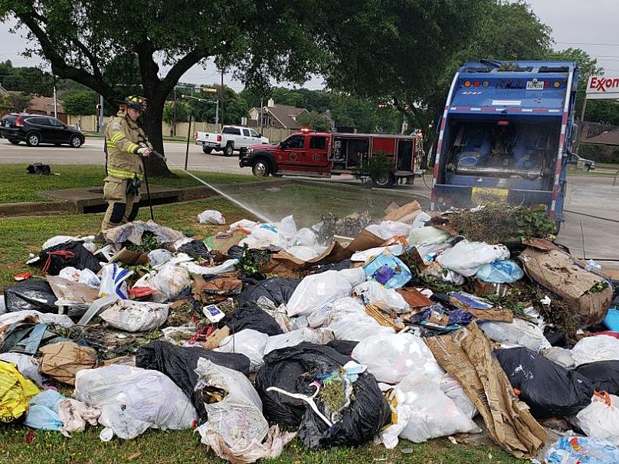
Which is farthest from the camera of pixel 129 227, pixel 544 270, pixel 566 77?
pixel 566 77

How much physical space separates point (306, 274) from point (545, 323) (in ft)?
7.36

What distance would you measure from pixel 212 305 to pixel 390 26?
7.84 m

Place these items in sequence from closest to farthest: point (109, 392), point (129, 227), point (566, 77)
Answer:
point (109, 392)
point (129, 227)
point (566, 77)

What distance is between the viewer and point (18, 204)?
812cm

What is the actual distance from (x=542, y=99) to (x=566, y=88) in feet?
1.34

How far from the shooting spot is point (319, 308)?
4.24 m

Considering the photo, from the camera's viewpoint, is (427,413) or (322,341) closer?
(427,413)

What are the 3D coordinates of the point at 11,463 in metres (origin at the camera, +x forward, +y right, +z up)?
(2.51, -1.40, -1.09)

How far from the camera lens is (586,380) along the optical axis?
3.28m

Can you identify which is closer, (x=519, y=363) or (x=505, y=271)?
(x=519, y=363)

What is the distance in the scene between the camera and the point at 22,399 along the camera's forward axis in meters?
2.78

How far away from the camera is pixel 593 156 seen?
4597cm

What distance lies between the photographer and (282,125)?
77.4 m

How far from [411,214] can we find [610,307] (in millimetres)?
2744

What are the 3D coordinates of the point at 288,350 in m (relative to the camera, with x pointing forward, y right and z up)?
(3.28, -0.13, -0.74)

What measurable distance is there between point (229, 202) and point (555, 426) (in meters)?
8.65

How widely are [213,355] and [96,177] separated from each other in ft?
35.3

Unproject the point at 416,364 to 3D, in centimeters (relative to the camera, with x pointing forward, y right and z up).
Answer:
(332, 68, -85)

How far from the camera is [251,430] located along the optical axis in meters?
2.72

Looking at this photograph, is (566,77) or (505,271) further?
(566,77)

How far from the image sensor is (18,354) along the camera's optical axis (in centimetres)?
330

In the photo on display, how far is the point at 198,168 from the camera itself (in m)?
19.2
